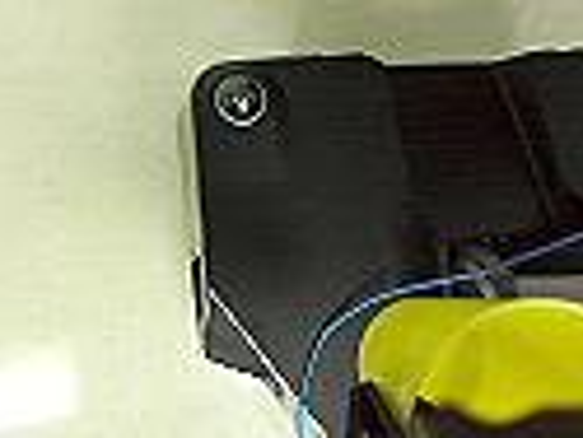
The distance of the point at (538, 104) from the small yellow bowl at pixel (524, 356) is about 0.443 m.
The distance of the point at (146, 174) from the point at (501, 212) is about 0.547 m.
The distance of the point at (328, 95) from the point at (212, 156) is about 0.145 m.
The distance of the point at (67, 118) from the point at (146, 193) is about 0.179 m.
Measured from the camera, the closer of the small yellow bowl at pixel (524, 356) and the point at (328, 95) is the small yellow bowl at pixel (524, 356).
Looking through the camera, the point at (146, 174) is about 0.722 m away.
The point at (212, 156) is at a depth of 0.438 m.
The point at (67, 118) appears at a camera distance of 0.716 m.
